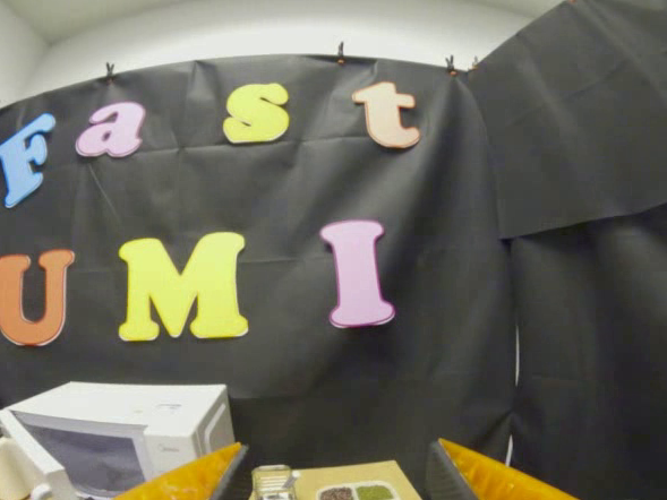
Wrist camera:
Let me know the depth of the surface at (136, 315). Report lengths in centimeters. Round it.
Around 85 centimeters.
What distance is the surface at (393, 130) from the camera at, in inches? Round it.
Around 41 inches.
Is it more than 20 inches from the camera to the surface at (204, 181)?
Yes.
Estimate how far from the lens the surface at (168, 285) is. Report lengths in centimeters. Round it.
Around 88 centimeters.
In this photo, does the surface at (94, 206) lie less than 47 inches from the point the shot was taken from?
Yes.
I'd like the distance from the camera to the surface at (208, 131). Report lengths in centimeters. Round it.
Around 101 centimeters.
